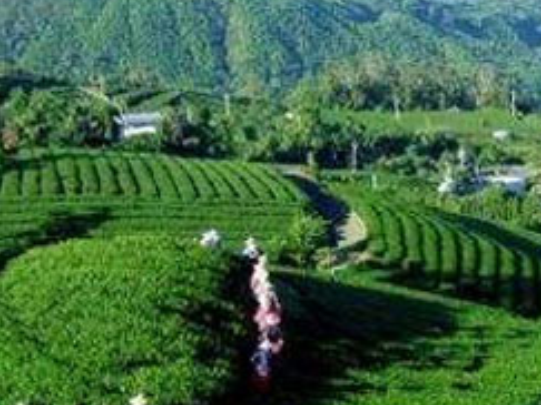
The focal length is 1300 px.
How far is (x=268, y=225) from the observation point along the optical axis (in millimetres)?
66775

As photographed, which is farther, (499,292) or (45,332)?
(499,292)

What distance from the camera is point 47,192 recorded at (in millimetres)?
68503

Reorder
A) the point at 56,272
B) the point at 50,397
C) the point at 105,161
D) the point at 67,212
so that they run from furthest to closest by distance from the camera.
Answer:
the point at 105,161 > the point at 67,212 > the point at 56,272 > the point at 50,397

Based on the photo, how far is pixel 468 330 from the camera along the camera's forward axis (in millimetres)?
40856

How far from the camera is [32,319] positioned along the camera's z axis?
114ft

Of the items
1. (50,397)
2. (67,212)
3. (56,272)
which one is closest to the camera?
(50,397)

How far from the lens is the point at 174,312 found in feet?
115

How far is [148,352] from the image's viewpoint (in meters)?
33.0

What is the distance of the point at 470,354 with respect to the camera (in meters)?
38.0

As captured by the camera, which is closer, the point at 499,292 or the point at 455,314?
the point at 455,314

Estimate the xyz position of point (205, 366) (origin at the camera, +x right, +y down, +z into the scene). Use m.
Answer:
(-1.60, 4.10, 32.99)

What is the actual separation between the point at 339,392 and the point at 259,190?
4500 cm

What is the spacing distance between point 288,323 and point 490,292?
25.5 metres

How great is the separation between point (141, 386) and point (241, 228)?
3488cm

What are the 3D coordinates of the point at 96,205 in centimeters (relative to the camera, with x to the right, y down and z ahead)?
(-830, 16, 6390)

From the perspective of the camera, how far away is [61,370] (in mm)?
32071

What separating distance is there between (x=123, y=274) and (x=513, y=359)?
11575 mm

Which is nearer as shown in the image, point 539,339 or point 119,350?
point 119,350

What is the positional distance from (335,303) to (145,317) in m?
8.69

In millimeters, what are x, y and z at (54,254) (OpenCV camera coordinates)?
(-6577, 1604, 40849)

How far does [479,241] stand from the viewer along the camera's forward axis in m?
70.3

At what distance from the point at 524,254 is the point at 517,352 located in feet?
101
